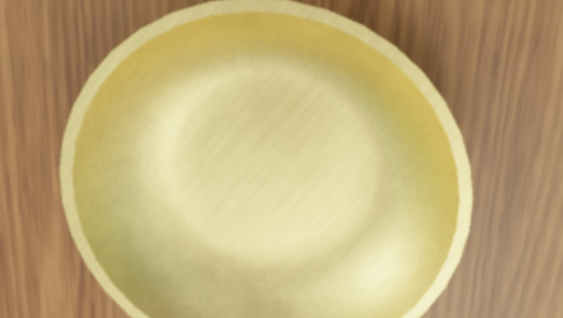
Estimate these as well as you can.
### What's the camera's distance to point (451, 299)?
9.1 in

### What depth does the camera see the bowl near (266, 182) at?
8.6 in

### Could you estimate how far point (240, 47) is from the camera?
7.9 in

